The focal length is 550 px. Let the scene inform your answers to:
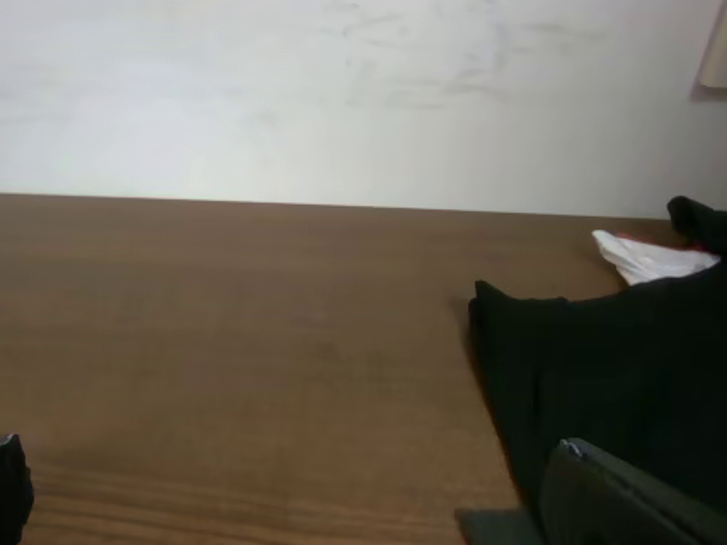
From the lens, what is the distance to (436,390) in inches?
14.81

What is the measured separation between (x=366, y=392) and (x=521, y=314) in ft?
0.47

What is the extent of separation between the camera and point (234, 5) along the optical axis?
20.87 inches

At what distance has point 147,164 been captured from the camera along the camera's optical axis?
1.969ft

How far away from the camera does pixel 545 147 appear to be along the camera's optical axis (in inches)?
24.26

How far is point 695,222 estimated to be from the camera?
563 mm

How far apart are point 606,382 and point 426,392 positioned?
0.12 metres

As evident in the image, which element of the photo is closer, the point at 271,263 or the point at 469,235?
the point at 271,263

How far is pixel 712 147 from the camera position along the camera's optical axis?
2.055 feet

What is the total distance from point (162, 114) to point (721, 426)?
21.45 inches

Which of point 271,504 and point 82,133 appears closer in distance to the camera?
point 271,504

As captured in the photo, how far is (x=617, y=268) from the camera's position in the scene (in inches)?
21.44

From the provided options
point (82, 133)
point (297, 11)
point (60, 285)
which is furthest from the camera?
point (82, 133)

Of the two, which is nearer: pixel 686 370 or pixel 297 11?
pixel 686 370

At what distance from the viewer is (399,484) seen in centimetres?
30.7

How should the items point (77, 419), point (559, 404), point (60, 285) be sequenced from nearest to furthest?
point (77, 419) → point (559, 404) → point (60, 285)

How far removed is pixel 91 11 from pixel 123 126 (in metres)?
0.12

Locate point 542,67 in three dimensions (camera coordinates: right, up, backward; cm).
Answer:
(17.6, 20.5, -57.6)

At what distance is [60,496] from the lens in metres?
0.28

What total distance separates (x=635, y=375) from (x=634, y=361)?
15 millimetres

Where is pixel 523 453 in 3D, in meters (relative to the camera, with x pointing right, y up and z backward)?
(0.089, -0.103, -0.330)

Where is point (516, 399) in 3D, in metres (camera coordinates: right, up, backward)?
(0.095, -0.080, -0.368)

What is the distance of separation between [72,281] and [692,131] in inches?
24.88
